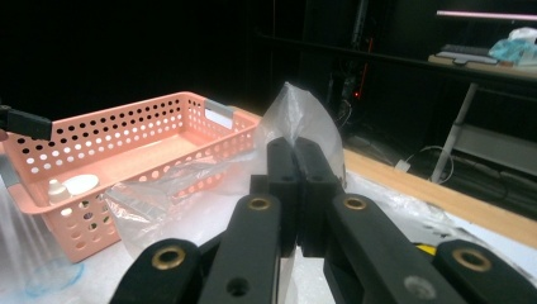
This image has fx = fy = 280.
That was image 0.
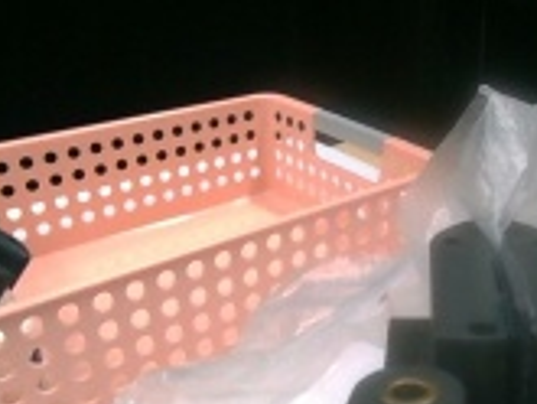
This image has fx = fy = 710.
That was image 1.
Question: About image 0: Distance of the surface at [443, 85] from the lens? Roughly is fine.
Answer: roughly 1.47 metres

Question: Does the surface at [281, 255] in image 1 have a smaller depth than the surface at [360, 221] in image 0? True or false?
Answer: false

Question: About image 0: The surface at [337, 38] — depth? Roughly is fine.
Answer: roughly 1.58 metres

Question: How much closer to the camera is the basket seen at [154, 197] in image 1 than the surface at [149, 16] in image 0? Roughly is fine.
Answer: 0.55 metres

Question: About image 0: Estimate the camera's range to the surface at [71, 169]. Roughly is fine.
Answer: roughly 0.42 metres

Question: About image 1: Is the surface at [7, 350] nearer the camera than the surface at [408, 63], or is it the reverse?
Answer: the surface at [7, 350]

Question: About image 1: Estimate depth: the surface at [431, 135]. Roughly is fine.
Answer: roughly 1.52 metres

